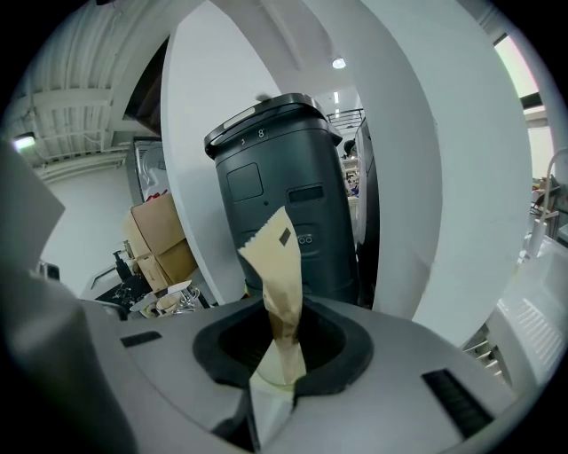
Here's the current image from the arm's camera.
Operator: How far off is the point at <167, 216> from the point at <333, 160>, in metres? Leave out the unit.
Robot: 0.799
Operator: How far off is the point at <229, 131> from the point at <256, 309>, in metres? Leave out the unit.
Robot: 0.603
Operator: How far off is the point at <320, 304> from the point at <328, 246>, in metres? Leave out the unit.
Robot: 0.410
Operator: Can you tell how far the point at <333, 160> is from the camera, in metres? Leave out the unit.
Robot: 0.424
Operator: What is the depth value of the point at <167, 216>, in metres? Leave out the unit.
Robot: 0.549
